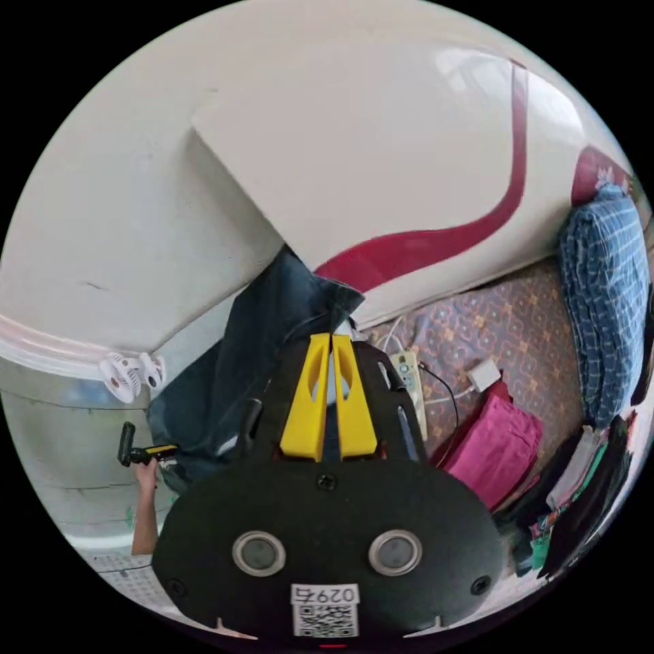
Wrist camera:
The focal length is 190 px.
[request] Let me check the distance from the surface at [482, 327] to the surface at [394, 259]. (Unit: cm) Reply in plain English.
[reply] Straight-line distance, the surface at [482, 327] to the surface at [394, 259]: 39.9 cm.
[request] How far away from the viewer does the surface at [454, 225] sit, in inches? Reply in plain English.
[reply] The distance between the lens and the surface at [454, 225] is 11.3 in.
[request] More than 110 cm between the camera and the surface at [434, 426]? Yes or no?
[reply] no
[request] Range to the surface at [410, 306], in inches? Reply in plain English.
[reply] The distance from the camera to the surface at [410, 306] is 23.2 in.
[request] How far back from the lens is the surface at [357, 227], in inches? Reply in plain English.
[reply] The depth of the surface at [357, 227] is 10.8 in.
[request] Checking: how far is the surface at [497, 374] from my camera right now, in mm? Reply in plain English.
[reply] From where the picture was taken, the surface at [497, 374] is about 419 mm away.
